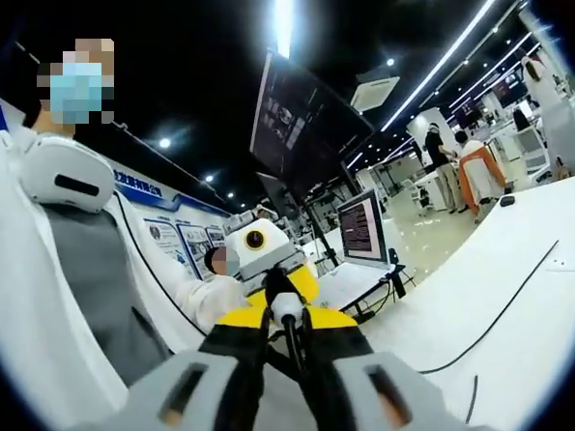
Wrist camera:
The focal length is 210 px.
Q: Which is the more faraway one, the surface at column 233, row 74 or the surface at column 216, row 330?
A: The surface at column 233, row 74.
Q: Order the surface at column 331, row 171 and the surface at column 207, row 178 by distance to the camera: which is closest?
A: The surface at column 331, row 171.
Q: Determine whether the surface at column 300, row 186 is positioned farther from the camera than the surface at column 186, row 212.
A: No.
Q: From the camera, how far is the surface at column 318, row 170?
A: 71.1 cm.
Q: How far apart are the surface at column 318, row 170 and the surface at column 300, row 186 in real space, point to point?
A: 20.8 cm.
Q: Measure the surface at column 331, row 171 to the surface at column 186, row 212, straight line.
A: 307.4 cm.
